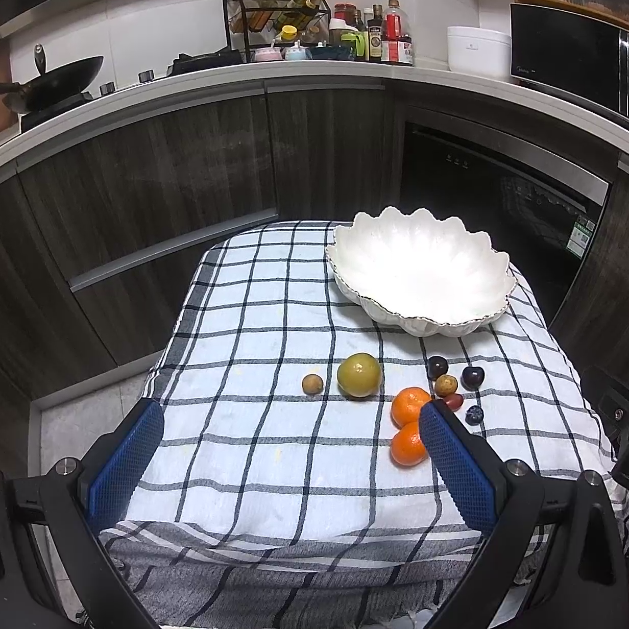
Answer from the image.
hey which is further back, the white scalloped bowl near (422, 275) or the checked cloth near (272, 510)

white scalloped bowl

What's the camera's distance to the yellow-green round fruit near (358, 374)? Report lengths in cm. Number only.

31.5

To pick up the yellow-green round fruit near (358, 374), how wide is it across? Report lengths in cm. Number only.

4.7

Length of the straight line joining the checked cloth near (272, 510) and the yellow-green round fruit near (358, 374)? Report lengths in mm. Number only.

160

